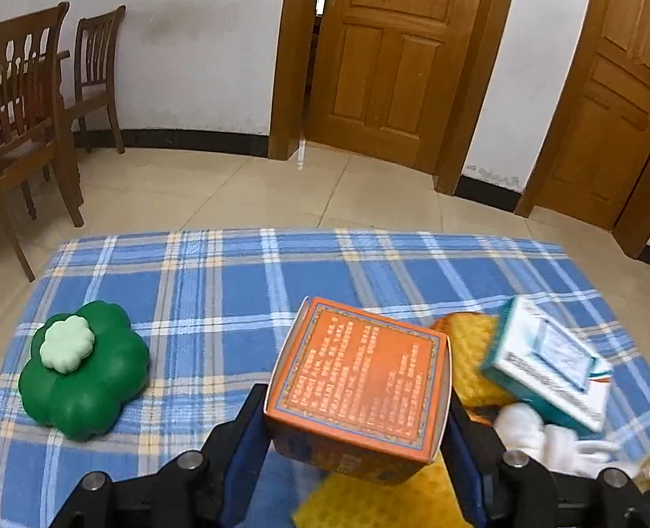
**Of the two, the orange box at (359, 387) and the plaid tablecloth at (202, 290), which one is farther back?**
the plaid tablecloth

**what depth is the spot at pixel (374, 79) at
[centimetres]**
170.7 centimetres

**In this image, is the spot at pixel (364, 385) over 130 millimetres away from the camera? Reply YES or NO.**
NO

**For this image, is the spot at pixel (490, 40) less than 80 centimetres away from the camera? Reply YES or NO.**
NO

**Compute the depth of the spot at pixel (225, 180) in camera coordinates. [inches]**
63.0 inches

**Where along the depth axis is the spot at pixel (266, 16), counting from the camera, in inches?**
53.2 inches

